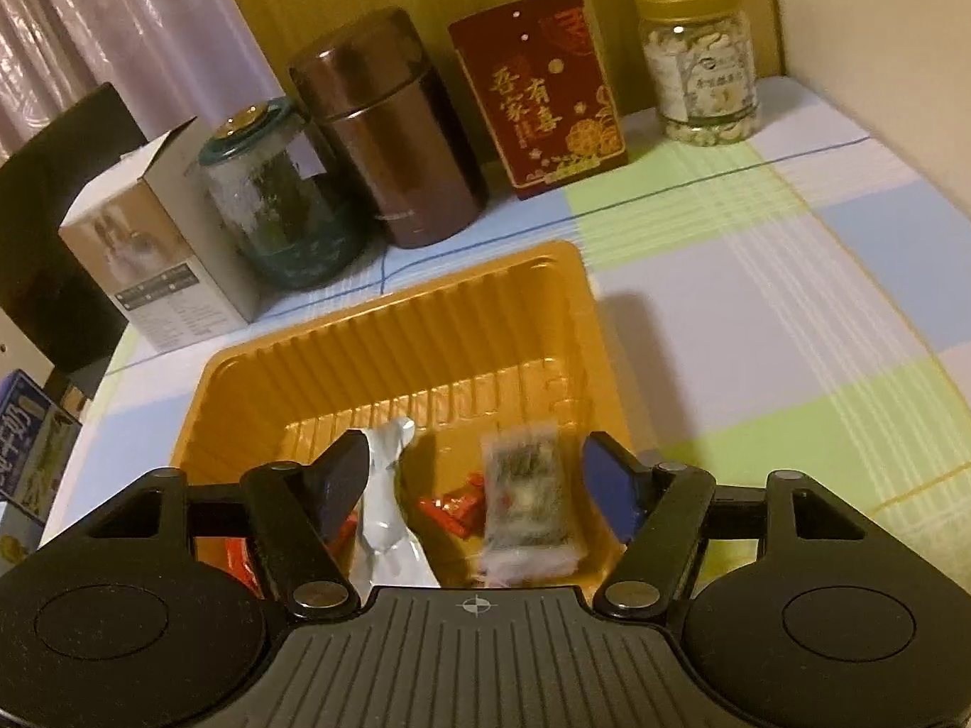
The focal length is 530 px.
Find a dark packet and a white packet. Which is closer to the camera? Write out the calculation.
Dark packet: pixel (527, 498), depth ≈ 23.8 cm
White packet: pixel (385, 498), depth ≈ 26.6 cm
Depths: 23.8 < 26.6
Answer: dark packet
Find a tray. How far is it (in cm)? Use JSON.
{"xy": [407, 363], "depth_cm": 33.6}
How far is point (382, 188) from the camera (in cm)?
43.3
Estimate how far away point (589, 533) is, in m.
0.232
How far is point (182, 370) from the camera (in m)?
0.470
